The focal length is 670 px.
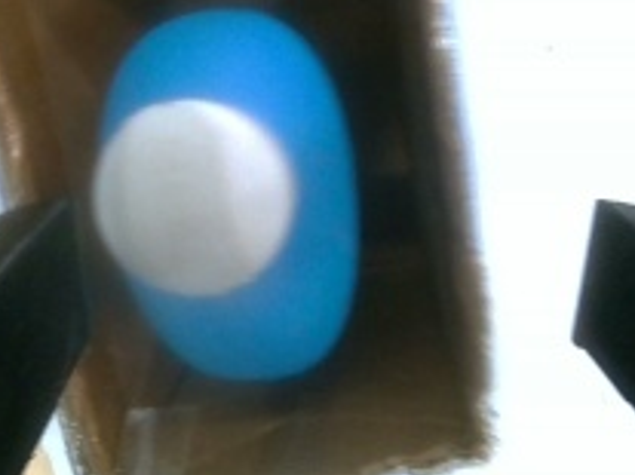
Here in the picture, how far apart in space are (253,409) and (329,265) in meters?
0.064

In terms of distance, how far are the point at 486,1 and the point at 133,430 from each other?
0.707ft

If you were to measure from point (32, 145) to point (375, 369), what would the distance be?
106 mm

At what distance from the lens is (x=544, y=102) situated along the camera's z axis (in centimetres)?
28.4

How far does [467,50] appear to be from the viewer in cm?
28.0

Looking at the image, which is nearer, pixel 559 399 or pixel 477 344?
pixel 477 344

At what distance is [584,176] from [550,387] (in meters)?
0.098

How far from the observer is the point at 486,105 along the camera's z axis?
0.285 meters

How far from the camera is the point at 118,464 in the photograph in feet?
0.524

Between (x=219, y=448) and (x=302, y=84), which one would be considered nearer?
(x=302, y=84)

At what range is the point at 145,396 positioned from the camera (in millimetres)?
176

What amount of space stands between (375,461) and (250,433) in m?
0.033

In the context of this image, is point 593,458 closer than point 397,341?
No

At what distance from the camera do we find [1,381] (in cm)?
7.5

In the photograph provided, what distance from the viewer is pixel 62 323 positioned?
0.301ft

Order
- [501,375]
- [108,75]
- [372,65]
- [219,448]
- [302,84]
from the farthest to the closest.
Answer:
[501,375] → [372,65] → [108,75] → [219,448] → [302,84]

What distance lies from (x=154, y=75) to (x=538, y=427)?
0.264m

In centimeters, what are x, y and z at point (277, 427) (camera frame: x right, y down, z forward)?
(-1.0, 4.7, 16.7)

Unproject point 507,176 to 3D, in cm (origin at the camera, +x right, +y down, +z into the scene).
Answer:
(8.1, -2.7, 29.2)

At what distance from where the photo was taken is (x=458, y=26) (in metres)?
0.278

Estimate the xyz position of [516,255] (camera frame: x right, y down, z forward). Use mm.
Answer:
(87, 8, 300)

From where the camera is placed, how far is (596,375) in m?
0.312

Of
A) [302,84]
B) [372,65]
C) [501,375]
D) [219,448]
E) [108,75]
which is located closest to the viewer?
[302,84]
